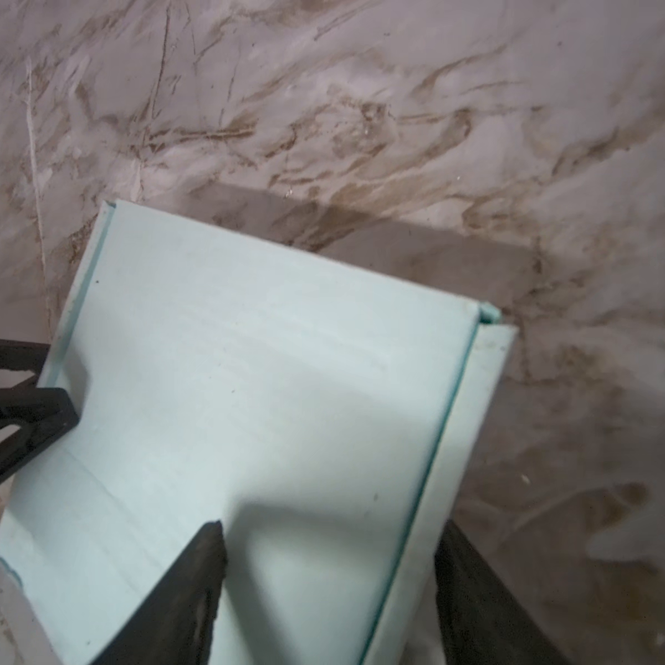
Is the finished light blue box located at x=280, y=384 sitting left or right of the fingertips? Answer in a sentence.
To center on the finished light blue box, the arm must translate left.
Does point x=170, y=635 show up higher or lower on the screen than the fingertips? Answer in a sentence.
Point x=170, y=635 is lower in the 2D image.
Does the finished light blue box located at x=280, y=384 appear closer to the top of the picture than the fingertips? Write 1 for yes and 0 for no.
1.
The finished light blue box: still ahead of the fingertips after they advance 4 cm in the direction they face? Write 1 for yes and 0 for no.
0
